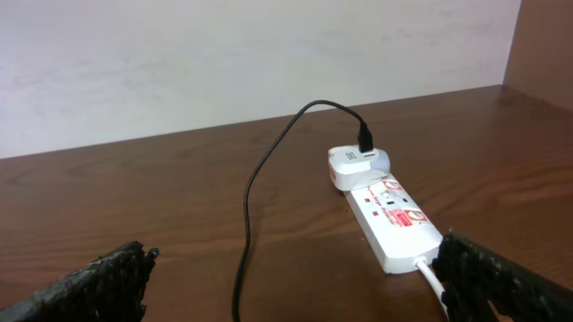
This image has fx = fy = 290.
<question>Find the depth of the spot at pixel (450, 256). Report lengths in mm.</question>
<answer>86 millimetres</answer>
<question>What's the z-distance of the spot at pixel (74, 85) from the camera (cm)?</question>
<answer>54.1 centimetres</answer>
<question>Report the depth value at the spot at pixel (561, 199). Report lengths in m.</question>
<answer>0.332 metres</answer>
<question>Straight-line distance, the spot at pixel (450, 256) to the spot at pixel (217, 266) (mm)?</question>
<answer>264 millimetres</answer>
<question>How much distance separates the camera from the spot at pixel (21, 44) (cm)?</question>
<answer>49.9 centimetres</answer>
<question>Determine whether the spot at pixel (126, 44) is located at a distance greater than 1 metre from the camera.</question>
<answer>no</answer>
